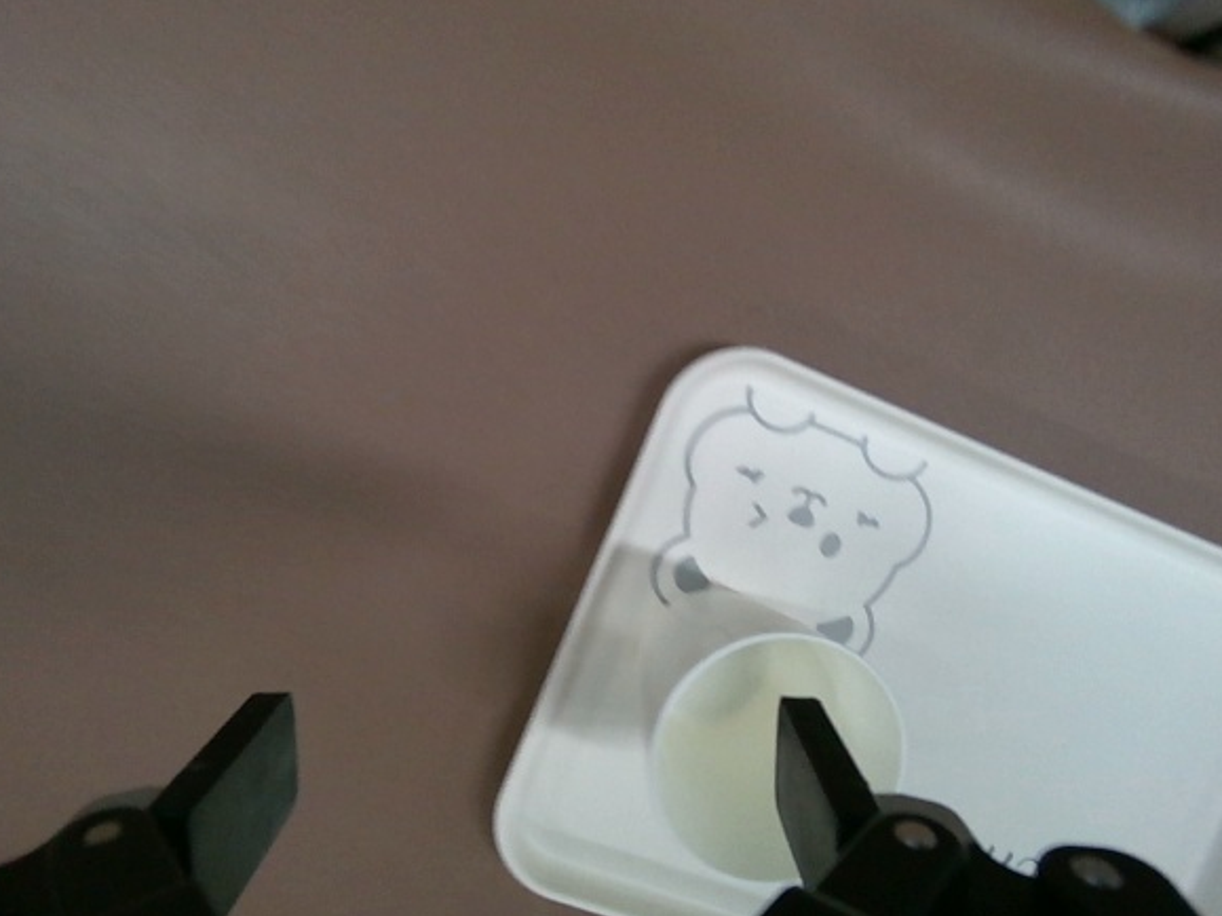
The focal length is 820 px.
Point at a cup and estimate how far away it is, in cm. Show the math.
Location: (722, 655)
Edges: (659, 806), (837, 644)
Size in the image = √((837 − 659)² + (806 − 644)²) = 241 px
Actual size ≈ 6.9 cm
Distance from the camera = focal length × actual size ÷ size in the image = 820 × 6.9 ÷ 241 = 23.5 cm
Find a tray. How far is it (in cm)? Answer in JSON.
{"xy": [1056, 638], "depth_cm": 32.9}
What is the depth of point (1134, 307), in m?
0.32
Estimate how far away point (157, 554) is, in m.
0.29
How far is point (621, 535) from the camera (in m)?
0.31
